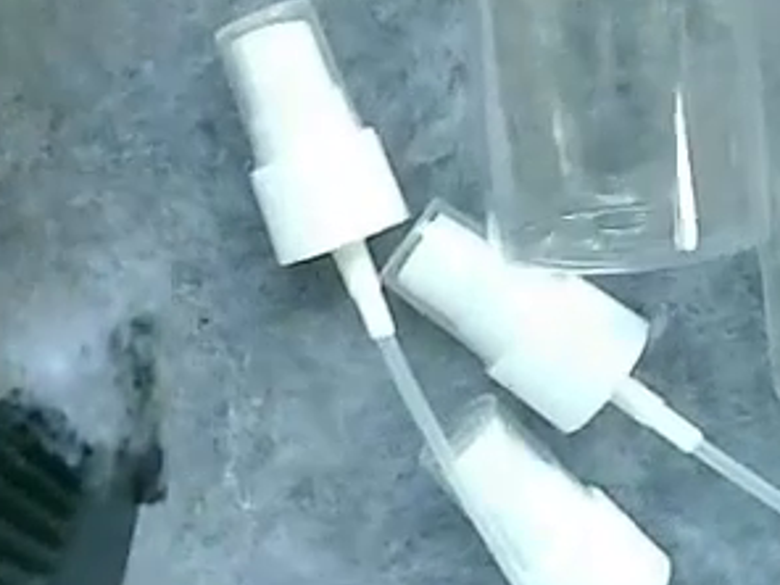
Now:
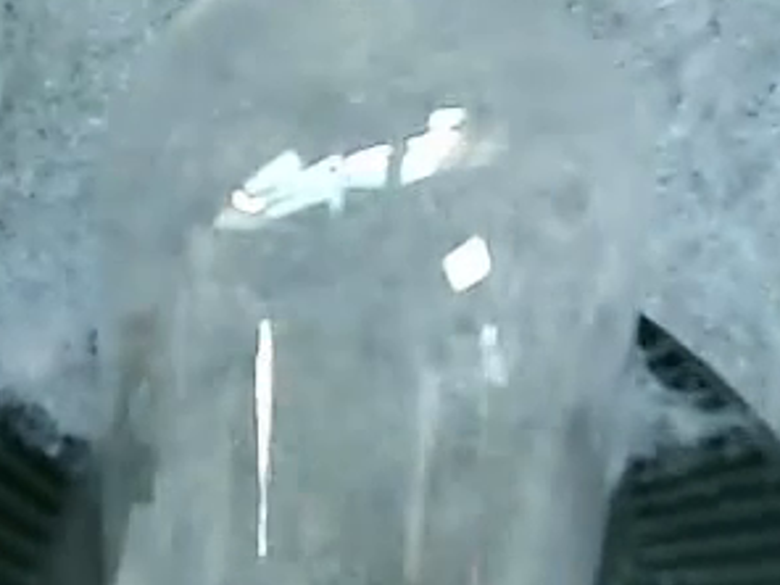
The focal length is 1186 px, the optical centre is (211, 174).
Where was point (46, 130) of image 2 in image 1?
out of view
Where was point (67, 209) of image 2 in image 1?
out of view
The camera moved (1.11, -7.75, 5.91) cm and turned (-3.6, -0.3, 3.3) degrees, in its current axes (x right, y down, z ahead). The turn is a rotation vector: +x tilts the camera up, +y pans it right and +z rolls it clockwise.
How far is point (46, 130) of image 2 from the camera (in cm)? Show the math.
In image 1: out of view, so can't triangulate
Depth ≈ 13.7 cm
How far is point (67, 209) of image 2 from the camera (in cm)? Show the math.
In image 1: out of view, so can't triangulate
Depth ≈ 13.9 cm
